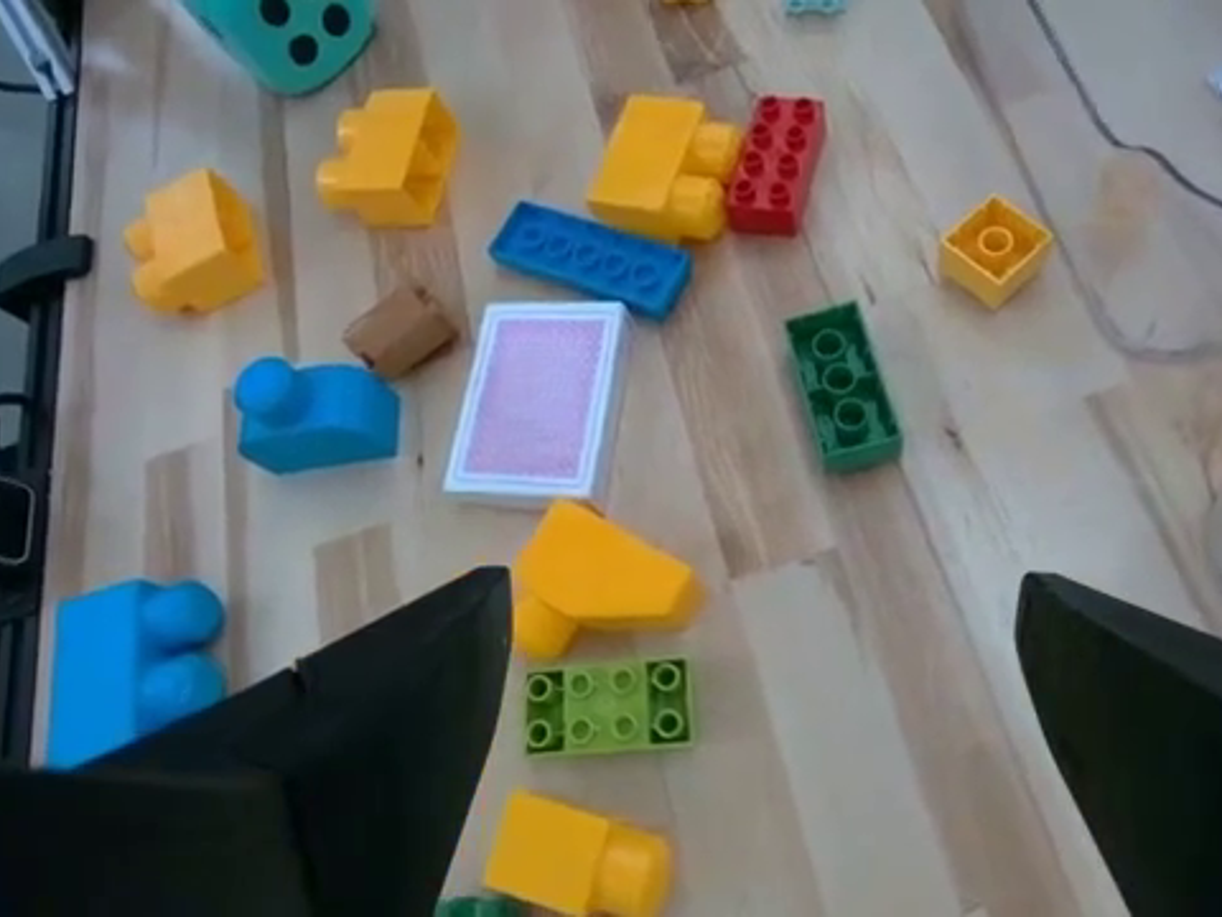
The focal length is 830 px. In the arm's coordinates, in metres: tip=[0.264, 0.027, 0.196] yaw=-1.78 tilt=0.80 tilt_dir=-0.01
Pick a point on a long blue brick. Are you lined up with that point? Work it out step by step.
Long blue brick: pixel (556, 245)
Where the gripper would land if lowered straight down: (837, 744)
Gap right in the image ≈ -0.117 m
Gap up in the image ≈ 0.228 m
Image right, in the arm's axes = (cos(yaw), sin(yaw)) = (cos(-1.78), sin(-1.78)) = (-0.208, -0.978)
Image up, in the arm's axes = (-sin(yaw), cos(yaw)) = (0.978, -0.208)
Move = gap right × image right + gap up × image up = -0.117 × (-0.208, -0.978) + 0.228 × (0.978, -0.208) = (0.247, 0.067) m
New position = tip + move = (0.264, 0.027) + (0.247, 0.067) = (0.511, 0.094) m
Length of the move = √(0.247² + 0.067²) = 0.256 m
Lined up (within 0.02 m)? 0.256 ≥ 0.02, so no
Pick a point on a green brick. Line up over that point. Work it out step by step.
Green brick: pixel (856, 434)
Where the gripper would land if lowered straight down: (837, 744)
Gap right in the image ≈ 0.016 m
Gap up in the image ≈ 0.112 m
Image right, in the arm's axes = (cos(yaw), sin(yaw)) = (cos(-1.78), sin(-1.78)) = (-0.208, -0.978)
Image up, in the arm's axes = (-sin(yaw), cos(yaw)) = (0.978, -0.208)
Move = gap right × image right + gap up × image up = 0.016 × (-0.208, -0.978) + 0.112 × (0.978, -0.208) = (0.106, -0.039) m
New position = tip + move = (0.264, 0.027) + (0.106, -0.039) = (0.370, -0.012) m
Length of the move = √(0.106² + (-0.039)²) = 0.113 m
Lined up to begin with (within 0.02 m)? 0.113 ≥ 0.02, so no
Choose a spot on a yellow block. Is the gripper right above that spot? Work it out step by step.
Yellow block: pixel (670, 151)
Where the gripper would land if lowered straight down: (837, 744)
Gap right in the image ≈ -0.055 m
Gap up in the image ≈ 0.253 m
Image right, in the arm's axes = (cos(yaw), sin(yaw)) = (cos(-1.78), sin(-1.78)) = (-0.208, -0.978)
Image up, in the arm's axes = (-sin(yaw), cos(yaw)) = (0.978, -0.208)
Move = gap right × image right + gap up × image up = -0.055 × (-0.208, -0.978) + 0.253 × (0.978, -0.208) = (0.259, 0.001) m
New position = tip + move = (0.264, 0.027) + (0.259, 0.001) = (0.523, 0.028) m
Length of the move = √(0.259² + 0.001²) = 0.259 m
Lined up (within 0.02 m)? 0.259 ≥ 0.02, so no
